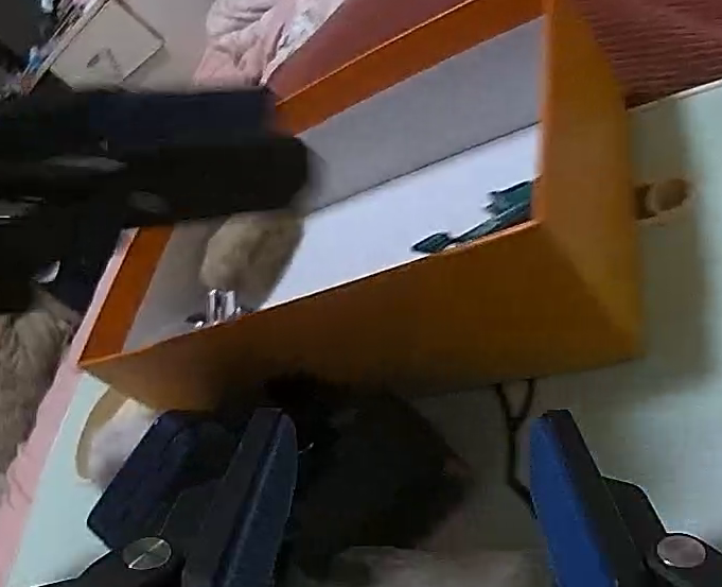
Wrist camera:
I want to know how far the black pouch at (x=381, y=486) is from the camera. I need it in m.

~0.182 m

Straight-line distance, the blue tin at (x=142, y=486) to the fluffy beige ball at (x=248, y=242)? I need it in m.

~0.155 m

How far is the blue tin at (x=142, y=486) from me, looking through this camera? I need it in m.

~0.215 m

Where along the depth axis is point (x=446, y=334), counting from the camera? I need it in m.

~0.184 m

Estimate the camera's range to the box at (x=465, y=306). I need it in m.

~0.169 m

